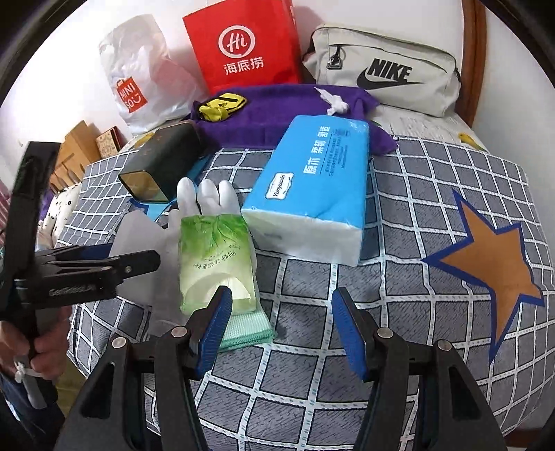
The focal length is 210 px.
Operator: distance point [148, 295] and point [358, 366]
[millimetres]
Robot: Roughly 183 millimeters.
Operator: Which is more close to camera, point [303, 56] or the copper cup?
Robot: No copper cup visible.
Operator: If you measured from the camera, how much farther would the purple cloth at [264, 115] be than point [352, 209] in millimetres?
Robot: Roughly 217 millimeters.
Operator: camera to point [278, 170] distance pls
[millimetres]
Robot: Roughly 166 millimeters.
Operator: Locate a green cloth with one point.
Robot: [246, 330]
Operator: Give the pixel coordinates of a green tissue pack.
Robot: [215, 257]
